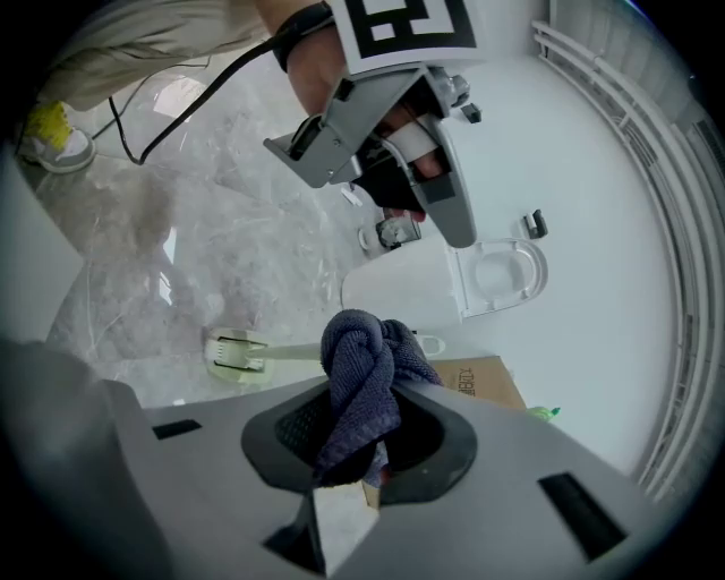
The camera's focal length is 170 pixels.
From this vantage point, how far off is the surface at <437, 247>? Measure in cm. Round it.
49cm.

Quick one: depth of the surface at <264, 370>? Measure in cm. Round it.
29cm.

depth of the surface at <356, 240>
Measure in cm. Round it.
92cm.

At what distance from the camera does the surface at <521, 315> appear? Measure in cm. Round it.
88cm.

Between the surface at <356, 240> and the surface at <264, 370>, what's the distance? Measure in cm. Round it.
78cm.

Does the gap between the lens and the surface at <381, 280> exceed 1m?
No.

